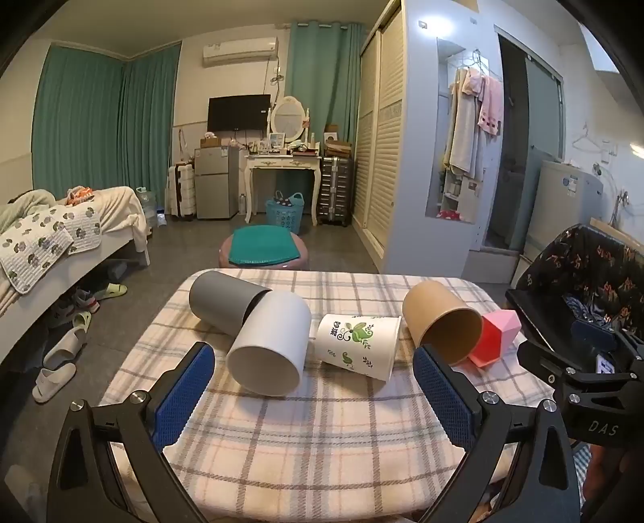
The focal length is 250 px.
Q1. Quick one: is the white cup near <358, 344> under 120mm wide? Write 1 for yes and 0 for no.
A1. 1

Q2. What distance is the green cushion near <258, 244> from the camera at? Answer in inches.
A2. 27.2in.

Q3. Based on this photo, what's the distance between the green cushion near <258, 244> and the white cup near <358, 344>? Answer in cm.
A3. 52.8cm.

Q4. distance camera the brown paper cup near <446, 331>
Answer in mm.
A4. 294mm.

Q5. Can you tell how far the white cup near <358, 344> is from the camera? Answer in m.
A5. 0.225m.

